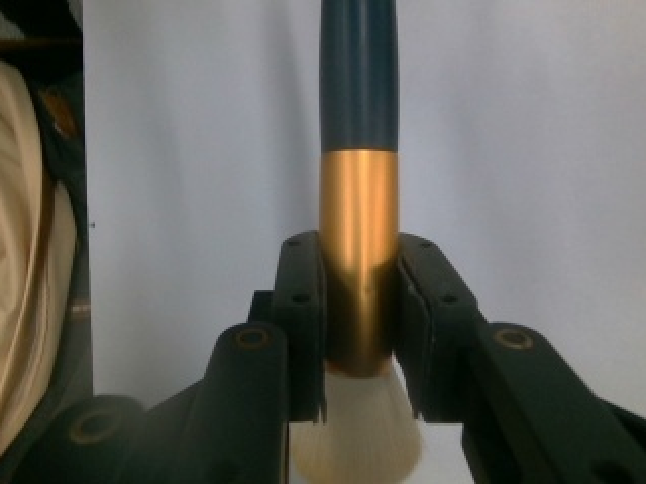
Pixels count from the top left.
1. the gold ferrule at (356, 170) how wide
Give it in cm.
Roughly 1.3 cm.
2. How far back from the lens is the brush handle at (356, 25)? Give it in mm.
It's roughly 73 mm from the lens.
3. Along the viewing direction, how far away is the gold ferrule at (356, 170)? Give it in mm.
It's roughly 75 mm from the lens.
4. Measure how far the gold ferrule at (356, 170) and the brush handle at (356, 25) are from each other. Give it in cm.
My estimate is 2.4 cm.
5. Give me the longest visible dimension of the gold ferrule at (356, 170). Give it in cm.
I'd put the gold ferrule at (356, 170) at 4.0 cm.
